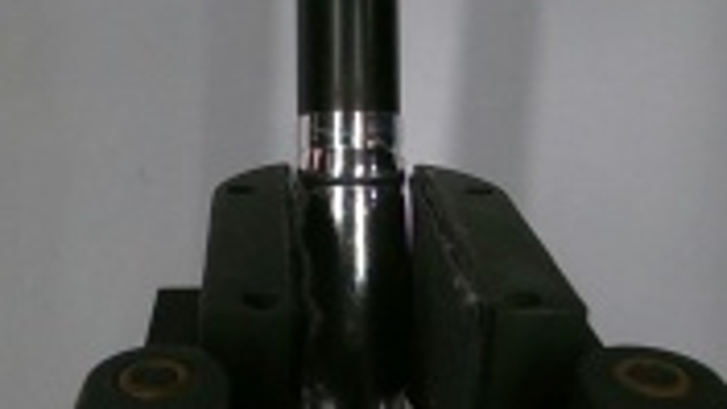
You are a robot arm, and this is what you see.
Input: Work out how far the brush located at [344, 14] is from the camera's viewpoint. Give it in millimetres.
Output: The brush located at [344, 14] sits about 89 mm away.
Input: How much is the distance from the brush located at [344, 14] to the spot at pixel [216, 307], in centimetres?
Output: They're about 3.3 cm apart.
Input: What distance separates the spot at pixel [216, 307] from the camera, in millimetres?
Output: Looks like 75 mm.
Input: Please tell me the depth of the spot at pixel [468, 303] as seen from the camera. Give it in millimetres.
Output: Somewhere near 77 mm.
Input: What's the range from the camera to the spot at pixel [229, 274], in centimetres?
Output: I'd estimate 8.0 cm.
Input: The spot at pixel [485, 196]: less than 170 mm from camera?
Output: Yes
